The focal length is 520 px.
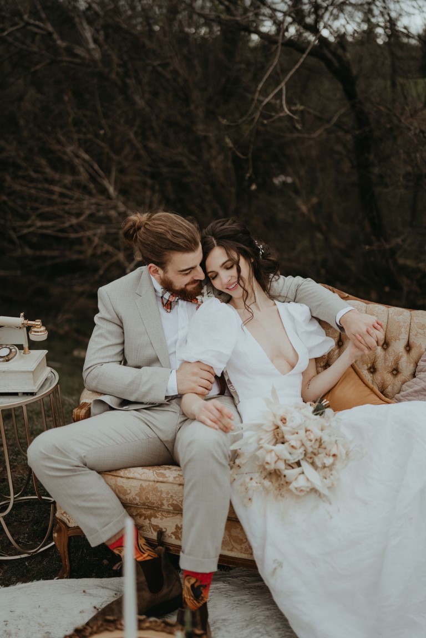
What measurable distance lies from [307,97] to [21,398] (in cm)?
439

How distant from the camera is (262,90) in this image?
536 centimetres

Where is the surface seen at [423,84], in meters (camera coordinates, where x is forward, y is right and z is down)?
(4.43, 1.78, -1.98)

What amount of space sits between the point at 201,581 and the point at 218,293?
54.9 inches

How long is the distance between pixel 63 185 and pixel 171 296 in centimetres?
410

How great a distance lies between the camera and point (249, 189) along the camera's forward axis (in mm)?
6176

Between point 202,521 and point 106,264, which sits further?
point 106,264

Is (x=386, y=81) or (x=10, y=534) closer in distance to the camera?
(x=10, y=534)

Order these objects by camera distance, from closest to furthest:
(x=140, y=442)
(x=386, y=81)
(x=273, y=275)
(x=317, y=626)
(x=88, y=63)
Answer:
1. (x=317, y=626)
2. (x=140, y=442)
3. (x=273, y=275)
4. (x=386, y=81)
5. (x=88, y=63)

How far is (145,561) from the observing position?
7.14ft

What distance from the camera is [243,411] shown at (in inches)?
99.6

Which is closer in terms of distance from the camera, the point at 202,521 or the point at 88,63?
the point at 202,521

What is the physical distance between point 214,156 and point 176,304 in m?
3.41

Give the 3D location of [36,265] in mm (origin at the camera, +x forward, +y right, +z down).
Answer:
(6797, -2288, -693)

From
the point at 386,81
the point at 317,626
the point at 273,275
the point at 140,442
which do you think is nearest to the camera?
the point at 317,626

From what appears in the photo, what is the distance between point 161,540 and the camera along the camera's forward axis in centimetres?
234

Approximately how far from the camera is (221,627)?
2207mm

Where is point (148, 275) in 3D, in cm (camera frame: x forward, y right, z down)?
(281, -35, -23)

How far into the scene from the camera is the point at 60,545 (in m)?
2.47

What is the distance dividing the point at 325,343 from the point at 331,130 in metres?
3.31

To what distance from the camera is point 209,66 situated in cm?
560

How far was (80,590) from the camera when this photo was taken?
2416 mm

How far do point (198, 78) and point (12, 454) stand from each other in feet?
13.7
